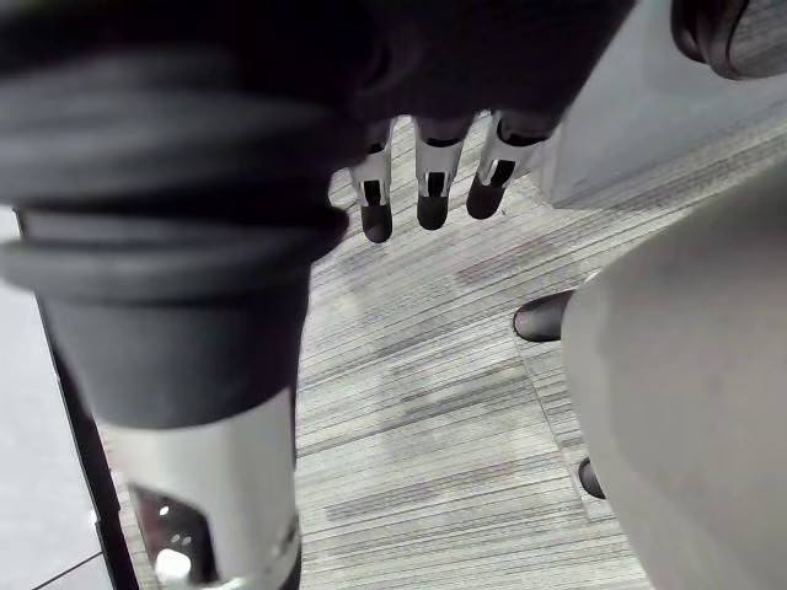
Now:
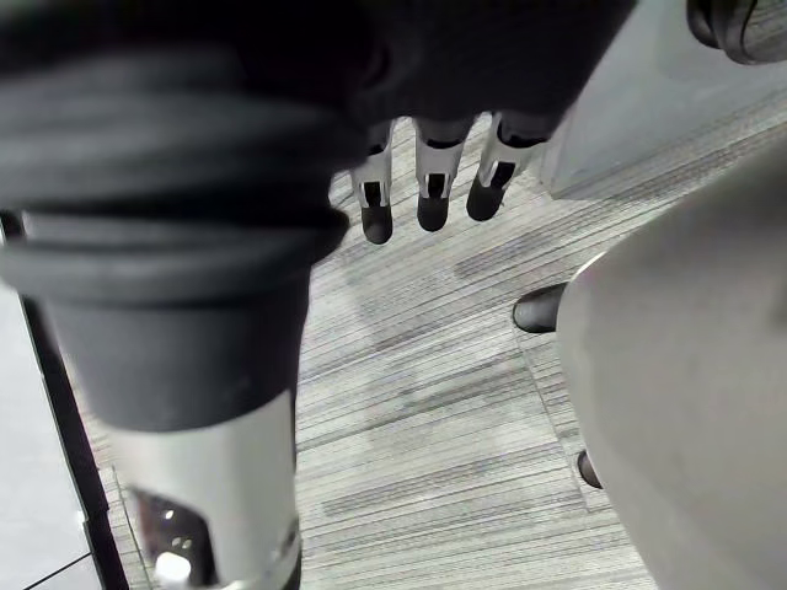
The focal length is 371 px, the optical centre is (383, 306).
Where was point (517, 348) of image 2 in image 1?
[517, 356]
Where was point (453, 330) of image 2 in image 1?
[454, 337]
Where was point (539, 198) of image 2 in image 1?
[540, 207]
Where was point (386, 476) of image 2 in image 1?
[388, 482]
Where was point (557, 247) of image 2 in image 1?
[558, 256]
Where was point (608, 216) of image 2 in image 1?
[609, 226]
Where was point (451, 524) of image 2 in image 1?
[452, 531]
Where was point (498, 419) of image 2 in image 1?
[499, 427]
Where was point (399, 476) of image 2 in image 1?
[400, 482]
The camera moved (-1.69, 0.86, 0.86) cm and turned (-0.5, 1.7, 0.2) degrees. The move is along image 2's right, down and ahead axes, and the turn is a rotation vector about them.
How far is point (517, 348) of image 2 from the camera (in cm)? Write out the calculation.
Match in image 1: (517, 356)
Lens distortion: small
Without the rotation = (517, 356) rotated by (0.5, -1.7, -0.2) degrees = (505, 352)
Shift in x = 505 − 517 = -12 px
Pixels from centre = 505 − 383 = 122 px
Depth = (focal length × move right − pixels from centre × move ahead) / shift = (371 × (-1.69) − 122 × 0.86) / (-12) = (-626.99 − 104.92) / (-12) = -731.91 / (-12) = 61.0 cm
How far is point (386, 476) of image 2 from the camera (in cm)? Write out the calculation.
Match in image 1: (388, 482)
Lens distortion: small
Without the rotation = (388, 482) rotated by (0.5, -1.7, -0.2) degrees = (378, 478)
Shift in x = 378 − 386 = -8 px, too small to triangulate
Depth ≈ 69.0 cm
